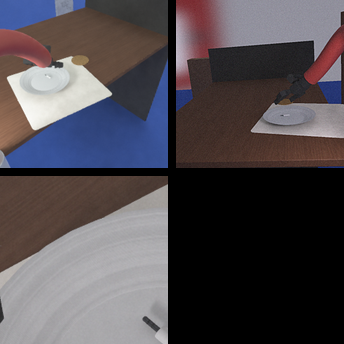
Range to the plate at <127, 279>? Roughly 19.8 cm.
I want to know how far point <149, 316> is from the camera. Roughly 18.3 cm.
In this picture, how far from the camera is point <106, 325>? Roughly 18.9 cm.
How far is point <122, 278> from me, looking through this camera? Roughly 19.9 cm.
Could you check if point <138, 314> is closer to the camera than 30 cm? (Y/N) Y.
